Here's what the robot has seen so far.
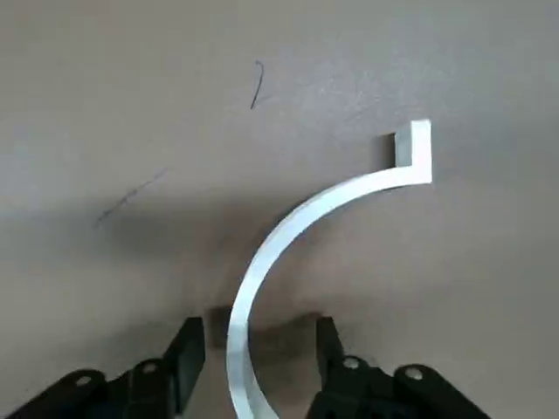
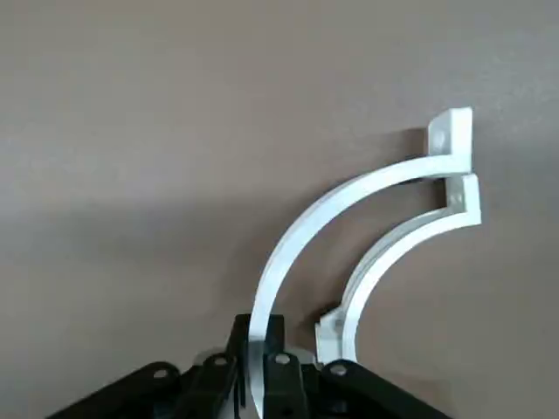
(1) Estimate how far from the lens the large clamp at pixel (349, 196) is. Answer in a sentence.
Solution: In camera coordinates, the large clamp at pixel (349, 196) has a depth of 13.1 cm.
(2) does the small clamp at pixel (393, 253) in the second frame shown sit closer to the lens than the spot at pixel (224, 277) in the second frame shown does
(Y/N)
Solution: Y
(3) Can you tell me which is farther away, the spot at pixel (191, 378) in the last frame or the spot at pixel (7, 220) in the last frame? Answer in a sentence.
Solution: Of the spot at pixel (191, 378) in the last frame and the spot at pixel (7, 220) in the last frame, the more distant from the viewpoint is the spot at pixel (7, 220) in the last frame.
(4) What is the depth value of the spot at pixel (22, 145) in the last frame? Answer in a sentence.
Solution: By my estimate, the spot at pixel (22, 145) in the last frame is 17.0 cm from the camera.
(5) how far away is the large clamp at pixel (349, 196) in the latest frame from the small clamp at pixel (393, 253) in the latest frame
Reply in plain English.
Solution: Straight-line distance, the small clamp at pixel (393, 253) in the latest frame to the large clamp at pixel (349, 196) in the latest frame: 3.5 cm.
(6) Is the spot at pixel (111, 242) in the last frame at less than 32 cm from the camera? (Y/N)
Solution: Y
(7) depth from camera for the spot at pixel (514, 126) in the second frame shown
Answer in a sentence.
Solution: Measured from the camera, the spot at pixel (514, 126) in the second frame shown is 15.0 cm away.
